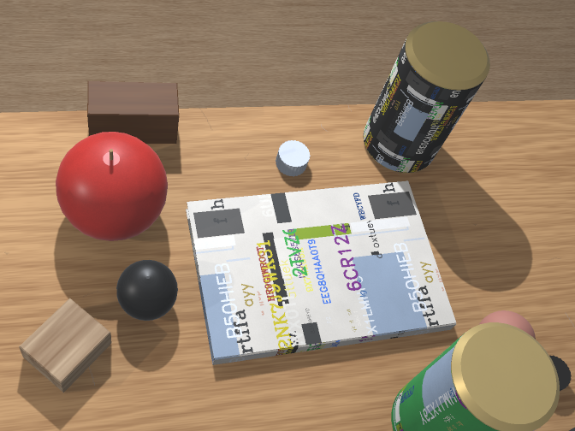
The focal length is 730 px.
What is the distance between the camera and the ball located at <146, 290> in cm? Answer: approx. 49.6 cm
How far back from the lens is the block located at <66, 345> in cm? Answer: approx. 48.4 cm
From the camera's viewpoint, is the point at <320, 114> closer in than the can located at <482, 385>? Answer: no
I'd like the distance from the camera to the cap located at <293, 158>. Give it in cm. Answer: approx. 60.4 cm
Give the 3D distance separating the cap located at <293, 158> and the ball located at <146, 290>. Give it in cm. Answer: approx. 17.8 cm
